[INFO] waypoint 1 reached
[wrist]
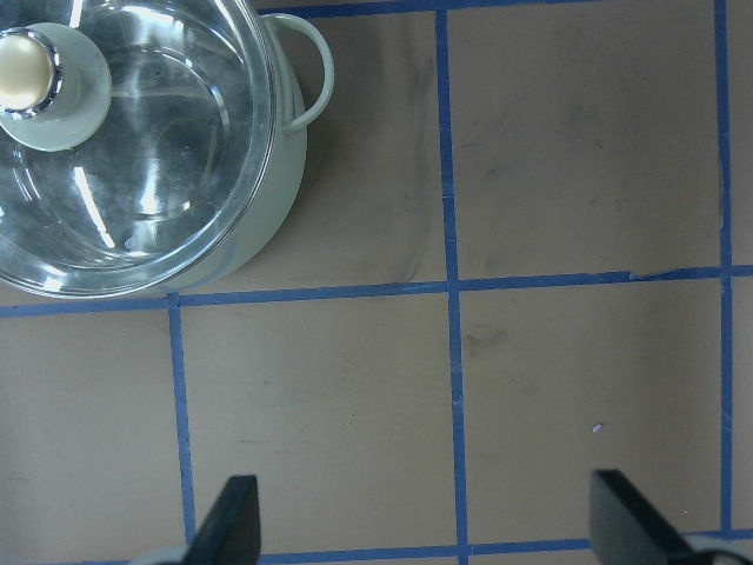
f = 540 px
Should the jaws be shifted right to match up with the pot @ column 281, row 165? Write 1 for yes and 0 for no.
0
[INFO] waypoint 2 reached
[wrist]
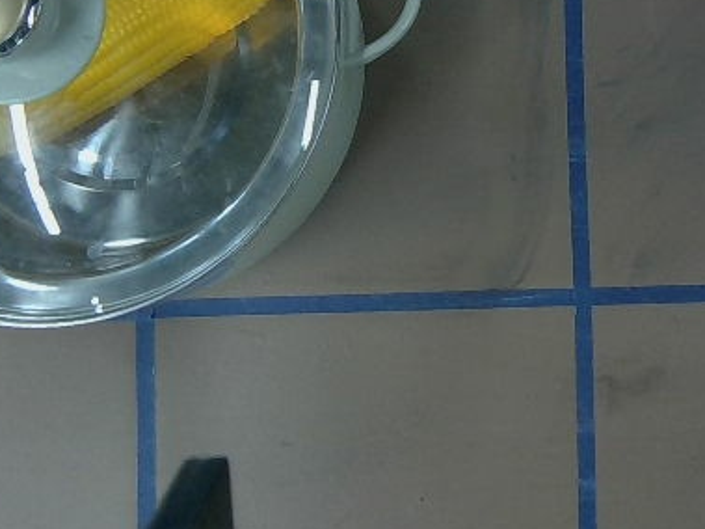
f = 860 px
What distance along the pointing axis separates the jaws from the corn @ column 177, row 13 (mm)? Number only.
241
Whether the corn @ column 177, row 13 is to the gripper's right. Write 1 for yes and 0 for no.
0
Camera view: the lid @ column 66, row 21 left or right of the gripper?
left
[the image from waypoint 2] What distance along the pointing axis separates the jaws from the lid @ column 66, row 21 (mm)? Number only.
160
